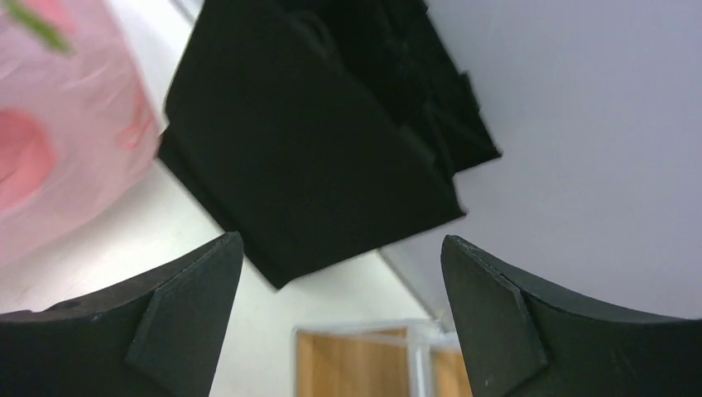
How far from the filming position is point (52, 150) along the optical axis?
247 mm

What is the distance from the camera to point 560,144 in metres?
0.348

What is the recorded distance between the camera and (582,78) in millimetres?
304

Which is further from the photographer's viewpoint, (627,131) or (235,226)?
(235,226)

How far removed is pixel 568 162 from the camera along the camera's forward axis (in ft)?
1.159

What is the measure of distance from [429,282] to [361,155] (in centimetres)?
39.6

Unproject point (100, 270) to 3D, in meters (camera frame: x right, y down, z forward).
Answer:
(-0.271, 0.079, 0.389)

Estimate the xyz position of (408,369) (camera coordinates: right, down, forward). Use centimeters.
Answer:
(9.5, 26.9, 56.1)

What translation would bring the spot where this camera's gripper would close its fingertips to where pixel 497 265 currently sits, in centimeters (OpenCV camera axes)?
(4.7, 0.2, -4.3)

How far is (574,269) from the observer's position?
41.8 cm

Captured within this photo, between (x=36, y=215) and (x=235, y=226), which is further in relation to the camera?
(x=235, y=226)

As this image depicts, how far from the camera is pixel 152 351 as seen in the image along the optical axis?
8.0 cm

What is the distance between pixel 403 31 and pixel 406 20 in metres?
0.011

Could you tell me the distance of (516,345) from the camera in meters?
0.085

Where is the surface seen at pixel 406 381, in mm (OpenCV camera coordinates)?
(91, 285, 554)

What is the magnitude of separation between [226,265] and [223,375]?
1.215 ft

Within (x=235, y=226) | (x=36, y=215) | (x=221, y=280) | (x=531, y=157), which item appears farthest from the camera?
(x=235, y=226)

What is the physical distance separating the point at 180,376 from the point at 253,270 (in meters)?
0.398

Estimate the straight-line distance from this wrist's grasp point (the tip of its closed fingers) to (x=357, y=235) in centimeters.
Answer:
20.2

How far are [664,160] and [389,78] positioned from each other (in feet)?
0.827

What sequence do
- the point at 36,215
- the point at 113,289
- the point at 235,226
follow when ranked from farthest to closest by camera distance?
1. the point at 235,226
2. the point at 36,215
3. the point at 113,289

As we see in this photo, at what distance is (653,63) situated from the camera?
27.2 cm

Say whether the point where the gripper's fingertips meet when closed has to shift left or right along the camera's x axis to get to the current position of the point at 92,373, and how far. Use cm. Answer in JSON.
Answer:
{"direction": "left", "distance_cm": 4.1}

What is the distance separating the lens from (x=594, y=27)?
279 mm

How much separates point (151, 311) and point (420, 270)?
55.8cm

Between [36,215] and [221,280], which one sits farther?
[36,215]

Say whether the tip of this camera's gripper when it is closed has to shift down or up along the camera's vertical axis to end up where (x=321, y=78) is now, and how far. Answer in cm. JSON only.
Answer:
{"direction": "up", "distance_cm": 10.0}
